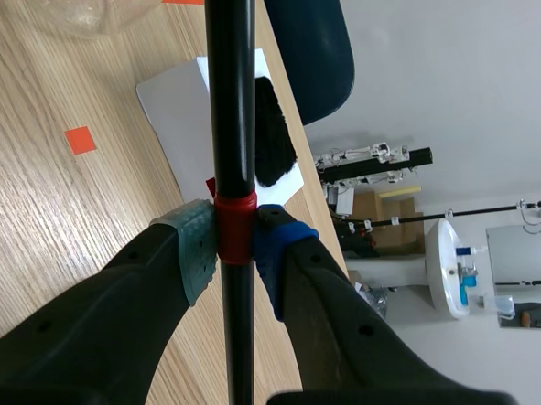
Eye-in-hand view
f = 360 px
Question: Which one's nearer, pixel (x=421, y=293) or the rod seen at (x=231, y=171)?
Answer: rod seen at (x=231, y=171)

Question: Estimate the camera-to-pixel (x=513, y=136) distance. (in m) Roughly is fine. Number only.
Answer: 1.8

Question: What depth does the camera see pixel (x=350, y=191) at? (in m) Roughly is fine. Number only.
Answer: 2.3

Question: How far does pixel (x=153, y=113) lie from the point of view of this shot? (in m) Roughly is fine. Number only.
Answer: 0.3

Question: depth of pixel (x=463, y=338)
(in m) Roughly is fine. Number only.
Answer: 2.2

